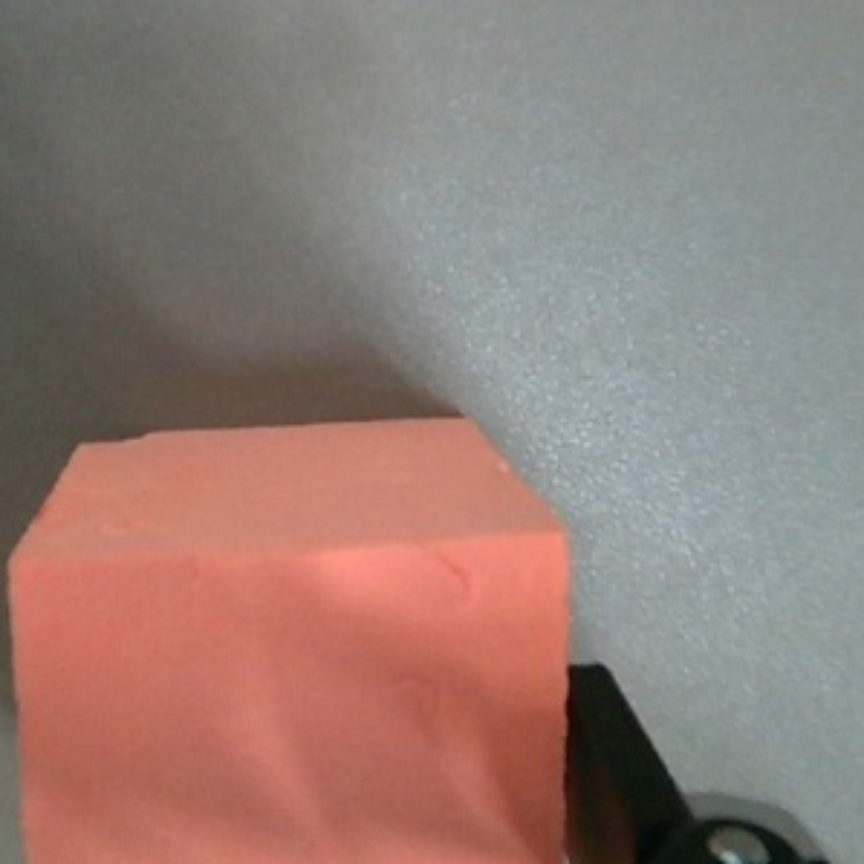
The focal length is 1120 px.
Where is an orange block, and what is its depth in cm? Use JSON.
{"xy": [296, 634], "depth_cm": 11.7}
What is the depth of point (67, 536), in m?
0.125
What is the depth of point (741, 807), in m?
0.187
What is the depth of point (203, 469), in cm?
15.2
